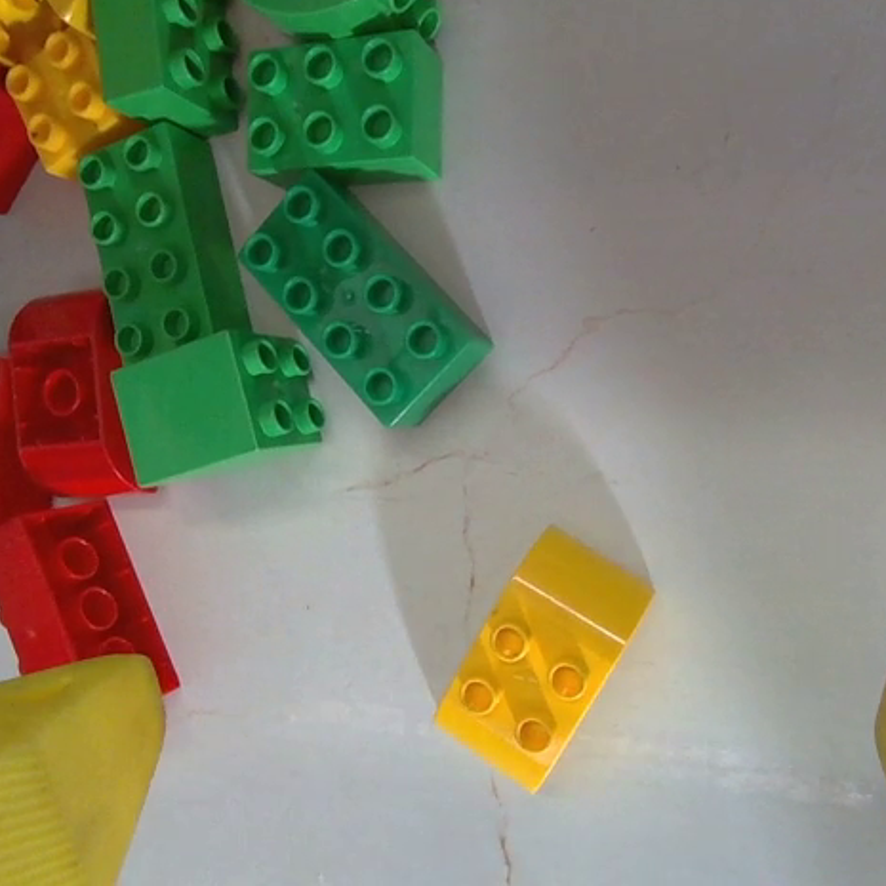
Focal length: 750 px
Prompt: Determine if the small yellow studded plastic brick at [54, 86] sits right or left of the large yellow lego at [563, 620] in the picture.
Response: Left

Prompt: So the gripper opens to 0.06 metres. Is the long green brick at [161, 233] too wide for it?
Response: No

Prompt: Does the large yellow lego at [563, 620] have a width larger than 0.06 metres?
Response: No

